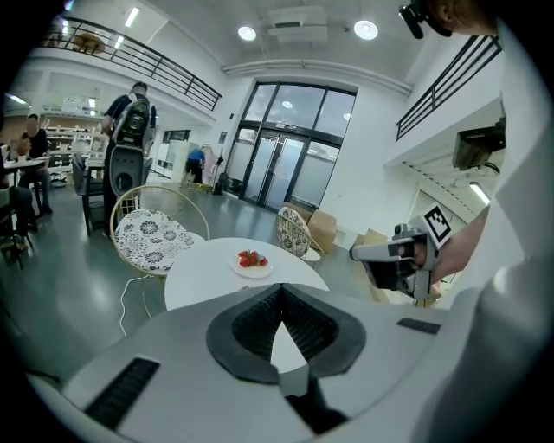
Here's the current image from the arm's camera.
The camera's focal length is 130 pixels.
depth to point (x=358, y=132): 2.77 metres
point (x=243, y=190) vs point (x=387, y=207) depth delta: 1.39 metres
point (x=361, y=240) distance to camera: 3.12 metres
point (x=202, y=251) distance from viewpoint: 0.40 metres
